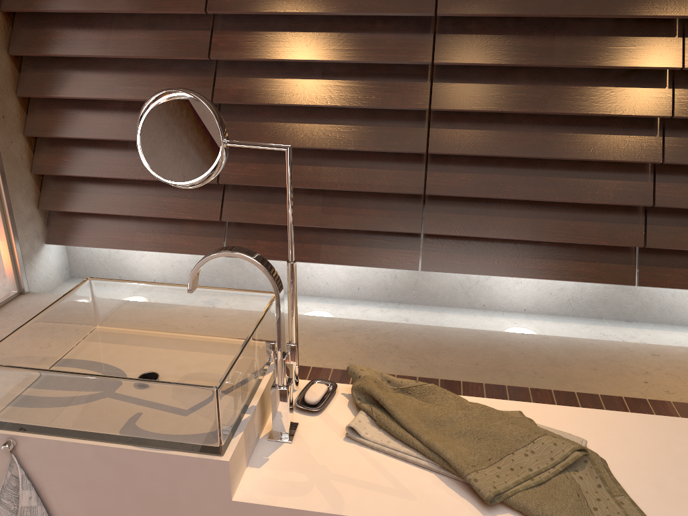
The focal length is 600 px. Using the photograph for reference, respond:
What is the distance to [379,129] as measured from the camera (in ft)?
8.79

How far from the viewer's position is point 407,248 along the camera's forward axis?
2.87m

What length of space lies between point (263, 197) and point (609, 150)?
1.57 metres

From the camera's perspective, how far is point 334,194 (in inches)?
113

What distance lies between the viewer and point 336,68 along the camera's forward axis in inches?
104

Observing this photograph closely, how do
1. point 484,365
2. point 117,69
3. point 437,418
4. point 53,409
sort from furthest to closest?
point 117,69 → point 484,365 → point 437,418 → point 53,409

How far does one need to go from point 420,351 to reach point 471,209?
0.71 m

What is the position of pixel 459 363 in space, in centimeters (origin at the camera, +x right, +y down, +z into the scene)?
(48, 43, 246)

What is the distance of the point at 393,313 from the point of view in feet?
9.90

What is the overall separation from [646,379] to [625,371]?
0.08 meters

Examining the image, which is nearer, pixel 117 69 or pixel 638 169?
pixel 638 169

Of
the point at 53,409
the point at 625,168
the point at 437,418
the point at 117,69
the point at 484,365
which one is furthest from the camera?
the point at 117,69

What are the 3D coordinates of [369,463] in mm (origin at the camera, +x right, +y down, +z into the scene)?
(43, 352, 1023)

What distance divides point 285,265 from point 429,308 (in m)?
0.79

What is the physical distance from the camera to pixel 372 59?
8.31 feet

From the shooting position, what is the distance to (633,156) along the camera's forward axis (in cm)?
251

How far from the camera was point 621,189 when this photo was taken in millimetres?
2593

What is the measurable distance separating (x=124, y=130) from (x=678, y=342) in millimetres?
2797

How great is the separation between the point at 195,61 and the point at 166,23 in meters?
0.20

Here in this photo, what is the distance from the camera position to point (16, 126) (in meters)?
2.88

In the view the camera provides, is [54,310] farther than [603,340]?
No

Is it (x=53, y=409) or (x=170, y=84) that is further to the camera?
(x=170, y=84)

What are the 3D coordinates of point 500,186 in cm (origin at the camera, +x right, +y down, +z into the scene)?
(70, -32, 267)
